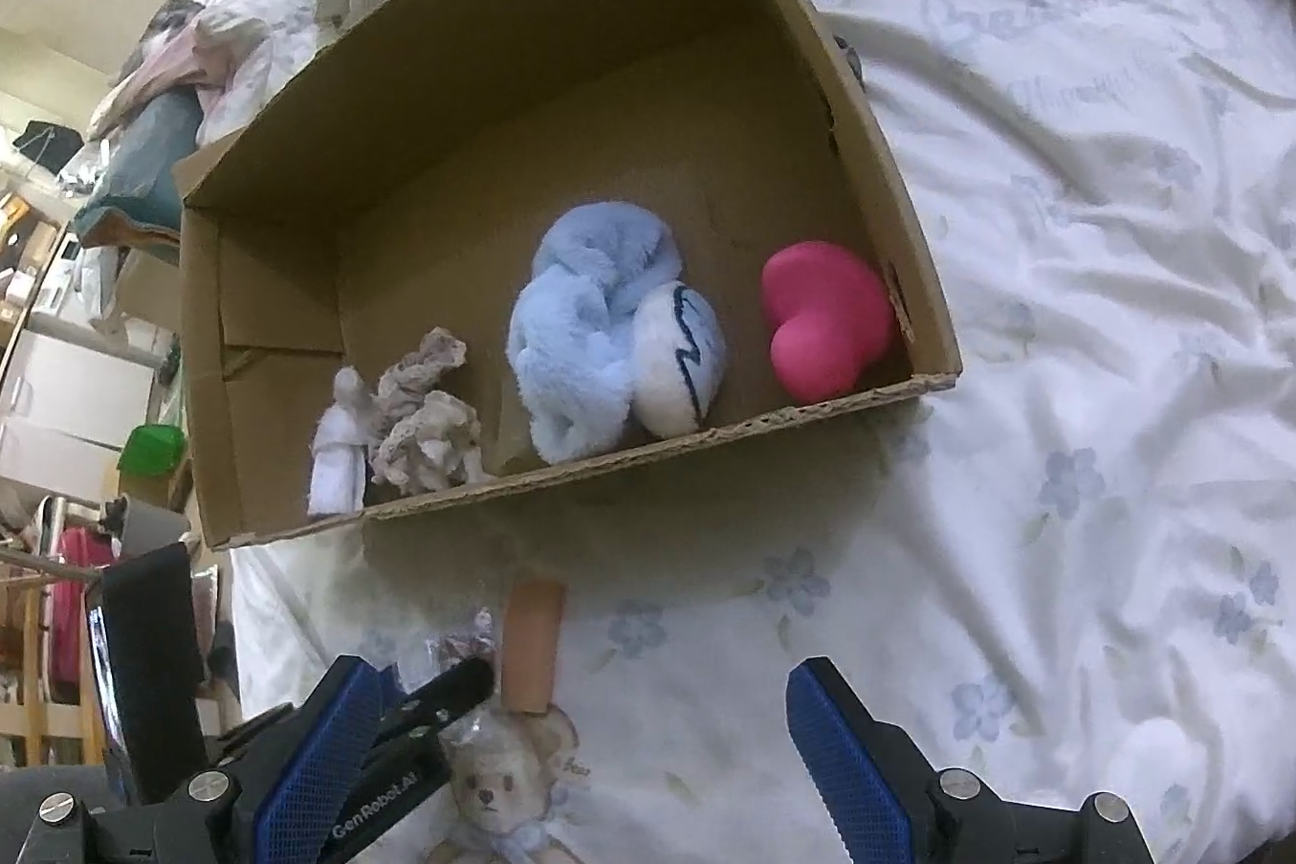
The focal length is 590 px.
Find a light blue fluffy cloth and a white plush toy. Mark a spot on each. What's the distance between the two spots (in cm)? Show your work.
Light blue fluffy cloth: at (604, 257), depth: about 18.3 cm
White plush toy: at (679, 343), depth: about 16.3 cm
Gap in the image plane: about 4.1 cm
Depth gap = 18.3 - 16.3 = 2.0 cm
Straight-line distance = sqrt(gap in the image plane^2 + depth gap^2) = sqrt(4.1^2 + 2.0^2) = 4.6 cm
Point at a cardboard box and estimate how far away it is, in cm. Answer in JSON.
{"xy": [626, 41], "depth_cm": 19.1}
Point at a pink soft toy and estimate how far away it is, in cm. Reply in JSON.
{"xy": [828, 304], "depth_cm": 15.8}
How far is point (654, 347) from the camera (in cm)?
16.4
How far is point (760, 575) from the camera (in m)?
0.19
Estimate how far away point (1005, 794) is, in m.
0.13
